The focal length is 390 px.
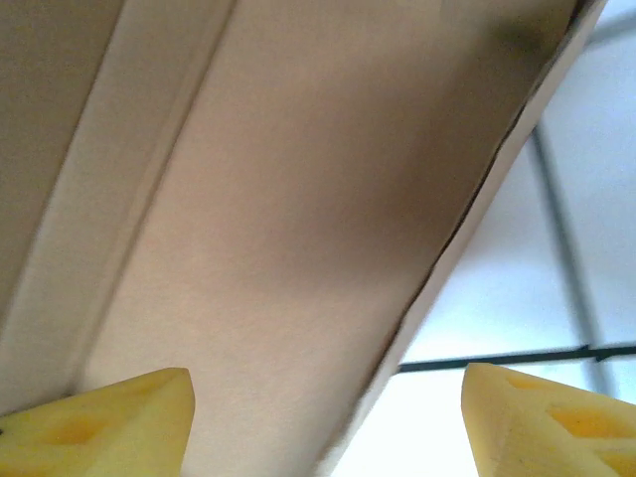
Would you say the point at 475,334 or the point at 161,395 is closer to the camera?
the point at 161,395

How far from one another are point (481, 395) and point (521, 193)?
82mm

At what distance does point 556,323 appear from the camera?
5.06 inches

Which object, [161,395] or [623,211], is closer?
[161,395]

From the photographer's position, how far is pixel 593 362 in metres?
0.123

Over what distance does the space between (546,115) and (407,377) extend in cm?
10.6

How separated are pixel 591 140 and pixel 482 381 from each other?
0.315ft

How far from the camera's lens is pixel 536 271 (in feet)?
0.435

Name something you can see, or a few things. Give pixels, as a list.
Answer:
- cardboard wall (248, 200)

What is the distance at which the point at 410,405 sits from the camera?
0.484 ft

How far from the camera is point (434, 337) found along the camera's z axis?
0.479 ft

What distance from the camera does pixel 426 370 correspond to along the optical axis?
5.75 inches

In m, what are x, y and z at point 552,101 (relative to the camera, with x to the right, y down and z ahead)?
(0.081, -0.049, 0.134)

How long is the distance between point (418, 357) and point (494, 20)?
0.126 meters

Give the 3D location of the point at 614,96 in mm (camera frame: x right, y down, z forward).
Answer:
(96, -47, 126)

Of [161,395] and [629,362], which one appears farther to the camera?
[629,362]

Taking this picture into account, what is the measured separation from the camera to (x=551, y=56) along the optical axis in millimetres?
134

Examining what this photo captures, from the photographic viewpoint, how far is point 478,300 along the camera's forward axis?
0.459 feet
